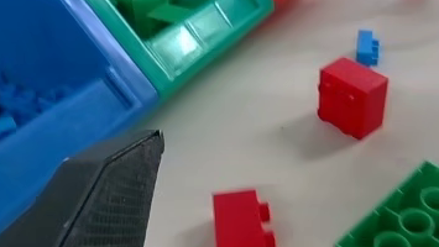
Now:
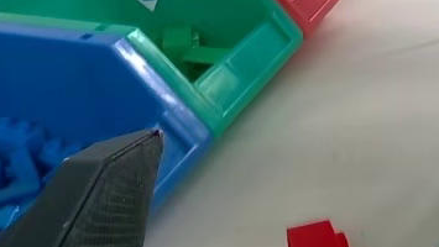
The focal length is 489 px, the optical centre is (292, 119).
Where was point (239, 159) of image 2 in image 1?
[189, 121]
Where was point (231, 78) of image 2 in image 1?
[189, 40]
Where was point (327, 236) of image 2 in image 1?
[249, 205]
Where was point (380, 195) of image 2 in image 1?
[316, 170]
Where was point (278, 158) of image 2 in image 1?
[228, 124]
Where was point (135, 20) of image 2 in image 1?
out of view
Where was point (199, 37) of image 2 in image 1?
out of view
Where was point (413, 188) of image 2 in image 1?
[350, 167]
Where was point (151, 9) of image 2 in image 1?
out of view
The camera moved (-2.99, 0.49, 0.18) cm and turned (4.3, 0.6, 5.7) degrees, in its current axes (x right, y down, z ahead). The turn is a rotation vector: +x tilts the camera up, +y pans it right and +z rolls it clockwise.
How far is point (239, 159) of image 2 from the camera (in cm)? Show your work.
In image 1: (189, 121)
Lens distortion: small
With the camera's turn undone = (189, 121) rotated by (-4.3, -0.6, -5.7) degrees = (186, 168)
Disparity in x = 186 - 239 = -53 px
Pixels from centre = 186 - 292 = -106 px
Depth = (focal length × move right - pixels from centre × move ahead) / disparity = (489 × (-2.99) - (-106) × 0.18) / (-53) = (-1462.11 - (-19.08)) / (-53) = -1443.03 / (-53) = 27.2 cm
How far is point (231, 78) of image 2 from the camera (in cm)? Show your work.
In image 1: (189, 40)
Lens distortion: small
With the camera's turn undone = (189, 40) rotated by (-4.3, -0.6, -5.7) degrees = (179, 88)
Disparity in x = 179 - 231 = -52 px
Pixels from centre = 179 - 292 = -113 px
Depth = (focal length × move right - pixels from centre × move ahead) / disparity = (489 × (-2.99) - (-113) × 0.18) / (-52) = (-1462.11 - (-20.34)) / (-52) = -1441.77 / (-52) = 27.7 cm
